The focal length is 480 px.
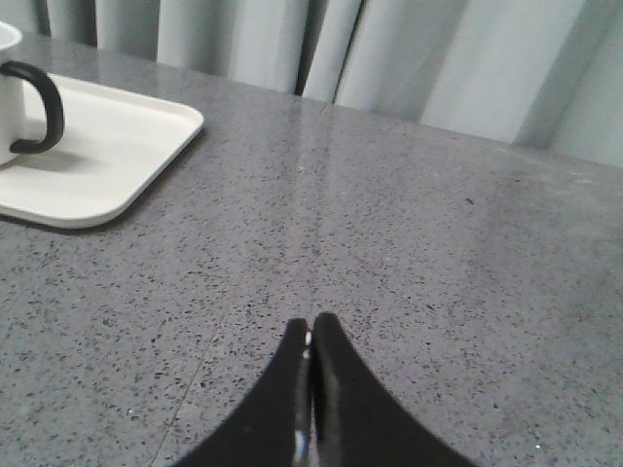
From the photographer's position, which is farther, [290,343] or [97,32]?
[97,32]

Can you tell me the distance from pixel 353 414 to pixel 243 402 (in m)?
0.018

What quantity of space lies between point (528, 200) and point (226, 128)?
12.18 inches

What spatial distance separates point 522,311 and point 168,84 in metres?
0.454

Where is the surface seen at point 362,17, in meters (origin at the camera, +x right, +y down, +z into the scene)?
(0.064, -0.241, 0.568)

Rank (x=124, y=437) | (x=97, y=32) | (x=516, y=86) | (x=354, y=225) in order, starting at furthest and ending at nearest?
(x=97, y=32) → (x=516, y=86) → (x=354, y=225) → (x=124, y=437)

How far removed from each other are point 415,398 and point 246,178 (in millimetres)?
235

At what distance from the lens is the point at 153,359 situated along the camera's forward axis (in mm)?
239

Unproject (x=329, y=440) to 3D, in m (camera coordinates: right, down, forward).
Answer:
(0.003, 0.031, 0.069)

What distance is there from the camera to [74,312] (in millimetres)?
256

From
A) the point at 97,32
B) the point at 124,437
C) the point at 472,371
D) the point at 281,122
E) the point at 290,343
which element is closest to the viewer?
the point at 290,343

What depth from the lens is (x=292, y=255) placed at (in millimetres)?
331

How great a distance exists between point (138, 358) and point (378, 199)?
0.249 m

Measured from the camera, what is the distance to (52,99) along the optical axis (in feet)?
1.089

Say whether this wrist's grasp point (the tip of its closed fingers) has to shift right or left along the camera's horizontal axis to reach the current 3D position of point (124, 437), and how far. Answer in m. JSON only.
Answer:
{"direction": "left", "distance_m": 0.081}

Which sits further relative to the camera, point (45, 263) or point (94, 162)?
point (94, 162)

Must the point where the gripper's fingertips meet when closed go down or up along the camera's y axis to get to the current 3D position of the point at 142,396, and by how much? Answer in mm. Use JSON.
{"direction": "down", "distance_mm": 48}

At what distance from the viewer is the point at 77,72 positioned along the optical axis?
0.551m

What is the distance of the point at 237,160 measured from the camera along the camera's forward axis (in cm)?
43.7

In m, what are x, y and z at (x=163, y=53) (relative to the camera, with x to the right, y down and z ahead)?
(-0.189, -0.219, 0.629)

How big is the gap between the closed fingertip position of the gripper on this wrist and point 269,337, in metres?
0.153

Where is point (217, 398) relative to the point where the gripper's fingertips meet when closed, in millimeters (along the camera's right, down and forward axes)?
(-46, 51, 110)

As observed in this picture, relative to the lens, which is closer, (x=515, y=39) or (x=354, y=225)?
(x=354, y=225)

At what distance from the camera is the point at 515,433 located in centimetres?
23.9

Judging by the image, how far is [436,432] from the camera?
9.15 inches

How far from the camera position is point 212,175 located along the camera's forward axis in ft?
1.327

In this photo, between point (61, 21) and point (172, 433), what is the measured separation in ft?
2.033
